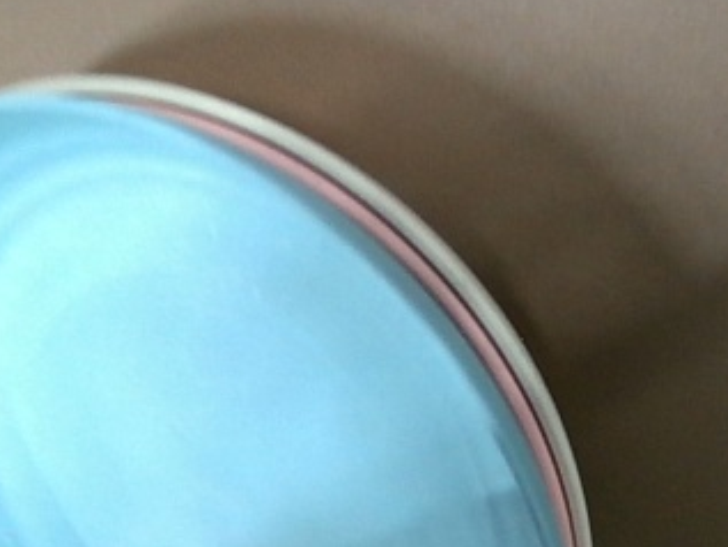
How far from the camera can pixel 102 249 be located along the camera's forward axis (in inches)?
8.17

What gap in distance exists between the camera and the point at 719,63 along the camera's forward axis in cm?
14.8

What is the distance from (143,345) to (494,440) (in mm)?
88

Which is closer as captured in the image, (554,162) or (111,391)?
(554,162)

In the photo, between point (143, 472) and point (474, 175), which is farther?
point (143, 472)

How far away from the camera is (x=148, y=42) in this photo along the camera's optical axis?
0.674ft

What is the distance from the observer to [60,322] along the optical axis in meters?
0.224

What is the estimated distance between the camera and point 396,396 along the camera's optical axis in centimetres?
18.2

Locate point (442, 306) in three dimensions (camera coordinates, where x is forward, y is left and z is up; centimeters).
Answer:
(15.8, -1.4, -0.6)

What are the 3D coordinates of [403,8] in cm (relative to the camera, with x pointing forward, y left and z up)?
(17.4, -0.8, 4.9)

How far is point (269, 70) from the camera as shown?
0.193 m

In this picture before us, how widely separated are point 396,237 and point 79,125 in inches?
2.67

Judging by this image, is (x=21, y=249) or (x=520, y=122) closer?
(x=520, y=122)

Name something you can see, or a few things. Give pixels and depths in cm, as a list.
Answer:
- pink plate [517, 398]: 15.8 cm
- blue plate [175, 490]: 22.8 cm
- beige plate [396, 219]: 16.3 cm

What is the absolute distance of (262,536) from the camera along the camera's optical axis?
0.715ft

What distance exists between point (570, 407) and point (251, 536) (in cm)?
8.8

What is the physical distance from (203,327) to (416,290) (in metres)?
0.065

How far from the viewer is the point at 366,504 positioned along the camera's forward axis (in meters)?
0.198
